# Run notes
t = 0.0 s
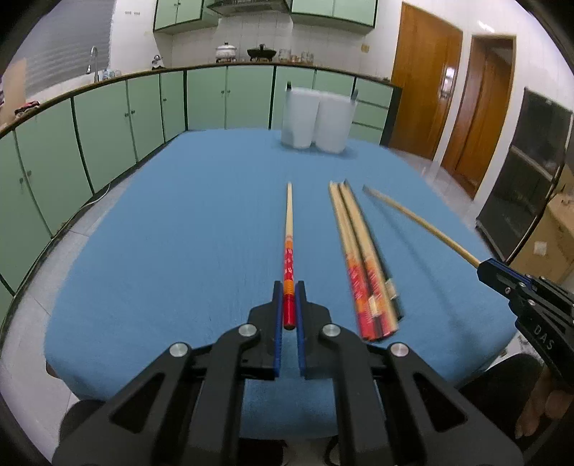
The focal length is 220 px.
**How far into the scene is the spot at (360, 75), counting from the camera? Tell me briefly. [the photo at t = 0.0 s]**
The depth of the spot at (360, 75) is 155.2cm.

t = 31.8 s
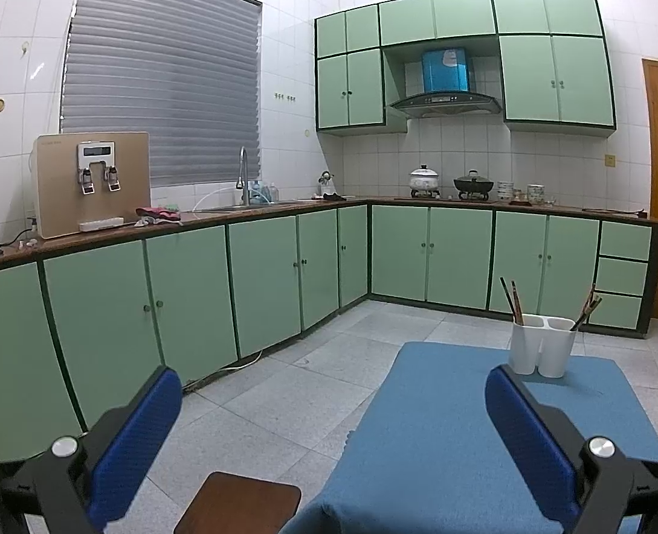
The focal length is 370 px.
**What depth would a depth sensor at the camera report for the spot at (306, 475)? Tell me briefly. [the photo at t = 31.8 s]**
The spot at (306, 475) sits 110.6cm from the camera.

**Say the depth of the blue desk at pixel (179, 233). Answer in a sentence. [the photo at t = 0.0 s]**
The camera sees the blue desk at pixel (179, 233) at a depth of 22.0cm.

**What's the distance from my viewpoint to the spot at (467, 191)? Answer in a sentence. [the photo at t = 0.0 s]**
Seen from the camera, the spot at (467, 191) lies at a depth of 182.0cm.

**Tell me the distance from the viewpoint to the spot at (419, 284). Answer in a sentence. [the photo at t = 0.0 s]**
Along the camera's viewing axis, the spot at (419, 284) is 19.9cm out.

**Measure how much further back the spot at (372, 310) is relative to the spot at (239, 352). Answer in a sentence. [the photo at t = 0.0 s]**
The spot at (372, 310) is more remote from the camera than the spot at (239, 352) by 10.8cm.

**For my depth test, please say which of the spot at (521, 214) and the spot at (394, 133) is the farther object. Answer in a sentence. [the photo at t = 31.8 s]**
Between the spot at (521, 214) and the spot at (394, 133), the greater distance from the camera belongs to the spot at (394, 133).

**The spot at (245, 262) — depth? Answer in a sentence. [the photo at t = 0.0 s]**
The distance between the lens and the spot at (245, 262) is 20.1cm.

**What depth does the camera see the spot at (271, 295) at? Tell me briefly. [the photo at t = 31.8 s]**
The camera depth at the spot at (271, 295) is 197.0cm.

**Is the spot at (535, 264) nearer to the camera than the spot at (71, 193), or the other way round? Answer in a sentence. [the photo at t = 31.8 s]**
Checking the spot at (71, 193) against the spot at (535, 264), the one with less depth is the spot at (71, 193).

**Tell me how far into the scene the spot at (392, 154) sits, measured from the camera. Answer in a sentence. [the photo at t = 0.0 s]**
The distance from the camera to the spot at (392, 154) is 52.2cm.

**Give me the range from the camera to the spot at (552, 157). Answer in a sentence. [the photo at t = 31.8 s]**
From where the picture was taken, the spot at (552, 157) is about 239.0cm away.

